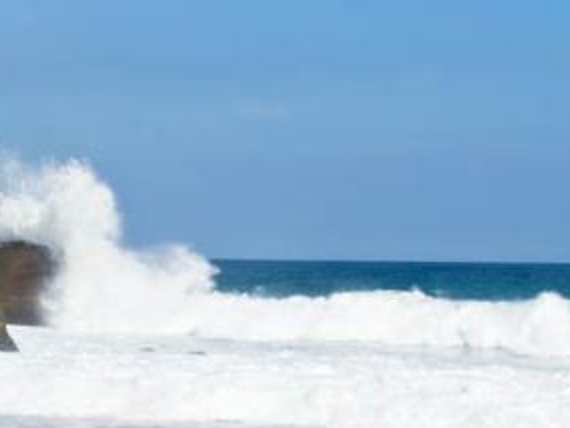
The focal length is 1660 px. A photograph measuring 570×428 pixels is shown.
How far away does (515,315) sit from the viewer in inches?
1317

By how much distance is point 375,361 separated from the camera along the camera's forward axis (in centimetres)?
2361

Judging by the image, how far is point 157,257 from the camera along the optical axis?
36.7 meters

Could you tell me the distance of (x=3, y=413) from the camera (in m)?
16.3

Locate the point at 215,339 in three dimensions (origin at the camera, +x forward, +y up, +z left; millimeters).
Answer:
(32654, -2460, 1374)

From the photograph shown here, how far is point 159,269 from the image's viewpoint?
119 ft

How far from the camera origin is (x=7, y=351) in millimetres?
21826

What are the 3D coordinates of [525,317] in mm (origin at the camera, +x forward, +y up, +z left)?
(33231, -2024, -4658)

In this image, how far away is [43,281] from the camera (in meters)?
33.4

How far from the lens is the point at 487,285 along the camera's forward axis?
78.0 metres

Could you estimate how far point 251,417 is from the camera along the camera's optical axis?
51.9 feet

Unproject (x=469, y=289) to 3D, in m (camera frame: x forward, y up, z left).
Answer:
(74.12, -3.30, -7.99)
